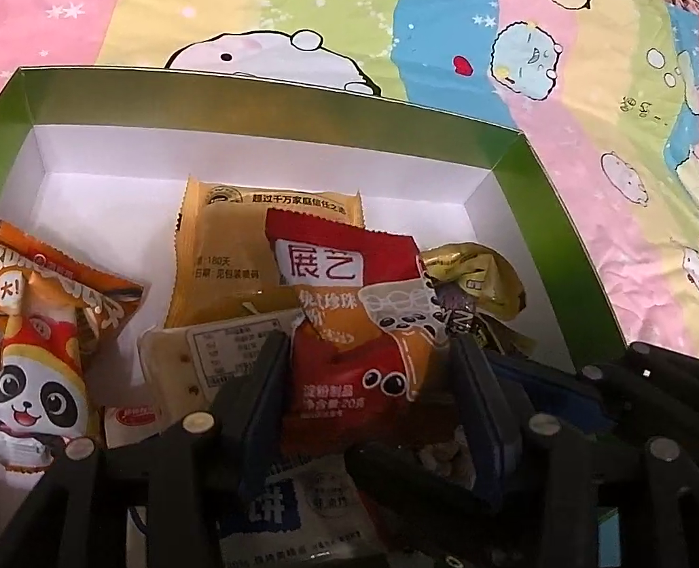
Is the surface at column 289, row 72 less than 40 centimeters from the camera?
Yes
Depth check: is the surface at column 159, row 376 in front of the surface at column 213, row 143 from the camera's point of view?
Yes
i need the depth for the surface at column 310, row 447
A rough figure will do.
The depth is 11 centimeters.
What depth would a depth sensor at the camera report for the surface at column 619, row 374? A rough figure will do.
The camera is 11 centimeters from the surface at column 619, row 374.
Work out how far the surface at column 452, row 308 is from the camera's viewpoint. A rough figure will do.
Depth: 17 centimeters.
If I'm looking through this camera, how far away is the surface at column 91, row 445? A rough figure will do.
Maybe 7 centimeters.
